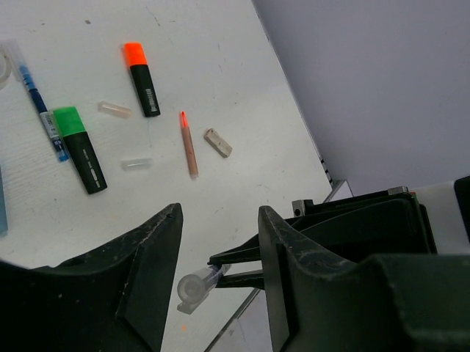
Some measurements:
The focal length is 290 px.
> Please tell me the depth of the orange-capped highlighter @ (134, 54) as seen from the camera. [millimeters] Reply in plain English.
From where the picture was taken, the orange-capped highlighter @ (134, 54) is about 402 millimeters away.
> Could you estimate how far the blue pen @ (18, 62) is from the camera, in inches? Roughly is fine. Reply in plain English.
In this image, the depth of the blue pen @ (18, 62) is roughly 13 inches.
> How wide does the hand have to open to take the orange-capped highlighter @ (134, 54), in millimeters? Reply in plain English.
The real width of the orange-capped highlighter @ (134, 54) is roughly 25 millimeters.
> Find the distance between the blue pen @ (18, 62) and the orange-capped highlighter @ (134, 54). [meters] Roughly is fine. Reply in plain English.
As the crow flies, the blue pen @ (18, 62) to the orange-capped highlighter @ (134, 54) is 0.14 meters.
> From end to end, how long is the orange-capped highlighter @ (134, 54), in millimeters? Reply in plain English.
Tip to tip, the orange-capped highlighter @ (134, 54) measures about 106 millimeters.
